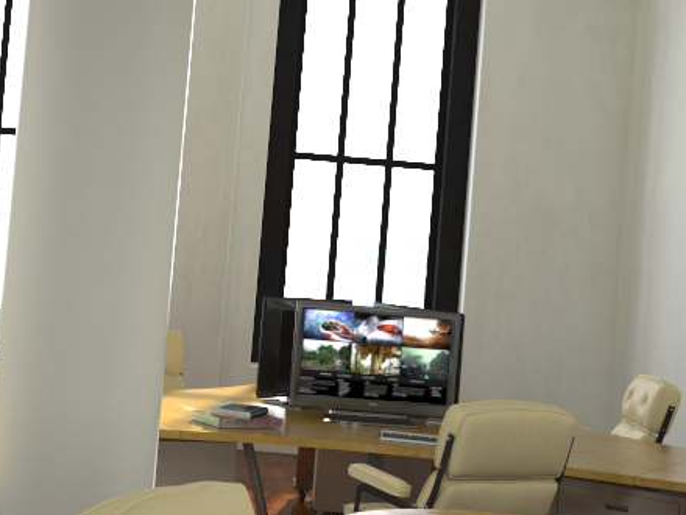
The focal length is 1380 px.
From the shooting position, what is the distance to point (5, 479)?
4.01 metres

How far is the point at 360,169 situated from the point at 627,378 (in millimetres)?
8680

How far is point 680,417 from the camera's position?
9526 millimetres

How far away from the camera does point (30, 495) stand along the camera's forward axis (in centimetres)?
397

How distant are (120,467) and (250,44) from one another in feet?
22.9

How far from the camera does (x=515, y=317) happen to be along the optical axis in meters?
10.9

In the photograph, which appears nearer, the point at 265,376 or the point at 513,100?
the point at 265,376

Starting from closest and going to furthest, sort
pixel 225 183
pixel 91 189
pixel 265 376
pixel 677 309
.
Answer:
1. pixel 91 189
2. pixel 265 376
3. pixel 677 309
4. pixel 225 183

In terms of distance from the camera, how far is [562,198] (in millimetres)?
10943

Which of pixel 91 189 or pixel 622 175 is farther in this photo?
pixel 622 175

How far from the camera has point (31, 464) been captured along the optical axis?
3.97 metres

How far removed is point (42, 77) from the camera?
4.01 m

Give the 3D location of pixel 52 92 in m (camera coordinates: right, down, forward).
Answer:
(-0.86, -0.48, 3.99)

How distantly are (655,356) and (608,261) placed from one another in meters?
1.15

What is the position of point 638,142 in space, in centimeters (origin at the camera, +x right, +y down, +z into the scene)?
(219, -87, 1073)

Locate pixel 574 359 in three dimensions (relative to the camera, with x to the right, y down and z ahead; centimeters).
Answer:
(174, 77, 1096)

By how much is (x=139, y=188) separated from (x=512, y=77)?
7.22 m

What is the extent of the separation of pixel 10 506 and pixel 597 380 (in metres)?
7.56

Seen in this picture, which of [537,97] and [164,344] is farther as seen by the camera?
[537,97]

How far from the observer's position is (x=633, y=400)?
25.7ft

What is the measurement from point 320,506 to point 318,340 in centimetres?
168

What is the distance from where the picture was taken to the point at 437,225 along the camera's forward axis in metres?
11.2

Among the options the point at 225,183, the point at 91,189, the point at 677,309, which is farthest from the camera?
the point at 225,183
